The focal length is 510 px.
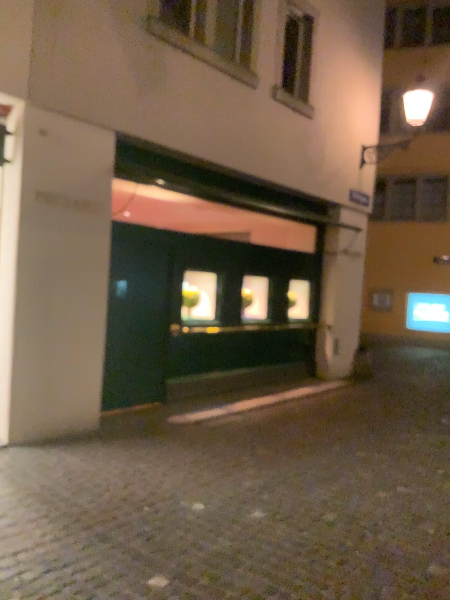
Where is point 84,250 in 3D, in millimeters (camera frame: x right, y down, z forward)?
(-1373, -419, 4996)

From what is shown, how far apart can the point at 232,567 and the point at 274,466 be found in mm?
1699

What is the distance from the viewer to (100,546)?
302 centimetres

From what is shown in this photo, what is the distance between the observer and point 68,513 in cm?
342

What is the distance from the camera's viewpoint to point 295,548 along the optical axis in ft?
9.92

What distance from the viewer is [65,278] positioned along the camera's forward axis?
488 cm

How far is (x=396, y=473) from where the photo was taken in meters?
4.34

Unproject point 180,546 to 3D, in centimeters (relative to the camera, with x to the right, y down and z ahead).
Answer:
(-26, 151, 303)

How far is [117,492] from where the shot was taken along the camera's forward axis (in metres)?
3.78

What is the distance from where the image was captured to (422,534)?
10.8 feet

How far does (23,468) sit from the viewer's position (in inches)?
161

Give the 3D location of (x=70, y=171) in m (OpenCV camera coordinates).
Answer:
(-1.49, -1.18, 4.91)

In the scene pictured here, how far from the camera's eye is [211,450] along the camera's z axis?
4.82 m

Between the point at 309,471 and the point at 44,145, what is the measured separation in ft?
12.6
